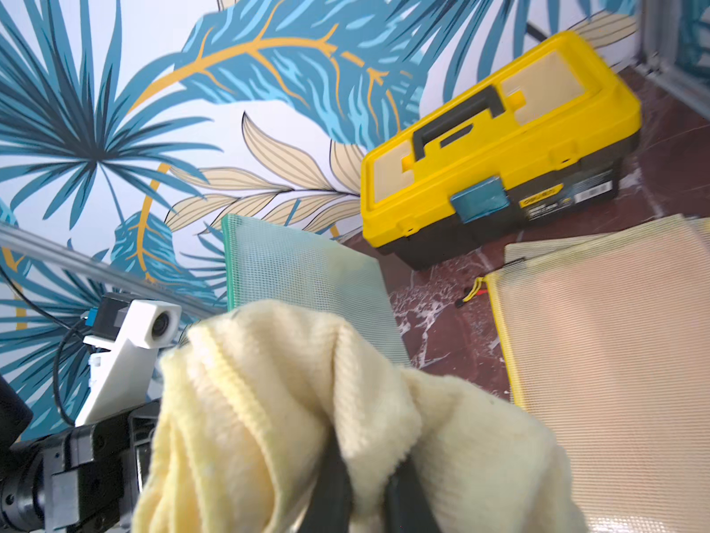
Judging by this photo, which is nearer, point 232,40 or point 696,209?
point 696,209

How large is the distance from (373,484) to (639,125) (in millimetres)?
435

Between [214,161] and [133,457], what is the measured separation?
21.16 inches

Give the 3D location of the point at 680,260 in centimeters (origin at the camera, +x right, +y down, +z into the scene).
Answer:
(39.4, -0.7, 34.7)

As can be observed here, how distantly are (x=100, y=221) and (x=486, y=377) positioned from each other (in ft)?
2.865

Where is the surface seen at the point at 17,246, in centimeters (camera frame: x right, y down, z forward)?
(-74.8, -4.2, 68.7)

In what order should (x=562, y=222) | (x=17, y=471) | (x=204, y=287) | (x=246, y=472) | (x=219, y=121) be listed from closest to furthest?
1. (x=246, y=472)
2. (x=17, y=471)
3. (x=562, y=222)
4. (x=219, y=121)
5. (x=204, y=287)

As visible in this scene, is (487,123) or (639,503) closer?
(639,503)

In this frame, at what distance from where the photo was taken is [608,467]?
1.034 ft

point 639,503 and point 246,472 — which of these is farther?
point 639,503

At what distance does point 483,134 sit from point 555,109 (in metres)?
0.081

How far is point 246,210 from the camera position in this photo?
71.9 centimetres

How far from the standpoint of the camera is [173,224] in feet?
2.416

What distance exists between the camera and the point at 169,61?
49.2cm

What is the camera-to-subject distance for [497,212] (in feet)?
1.434

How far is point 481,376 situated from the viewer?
43.6 centimetres

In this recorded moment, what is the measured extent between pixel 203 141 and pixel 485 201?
1.742 ft

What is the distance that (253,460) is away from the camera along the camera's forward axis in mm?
73

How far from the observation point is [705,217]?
35.1cm

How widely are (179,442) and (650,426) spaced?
442 millimetres

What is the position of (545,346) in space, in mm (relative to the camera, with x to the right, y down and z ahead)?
(260, 101, 398)

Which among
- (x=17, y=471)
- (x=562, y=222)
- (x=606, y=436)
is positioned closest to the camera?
(x=17, y=471)

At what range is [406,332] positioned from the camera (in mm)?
546
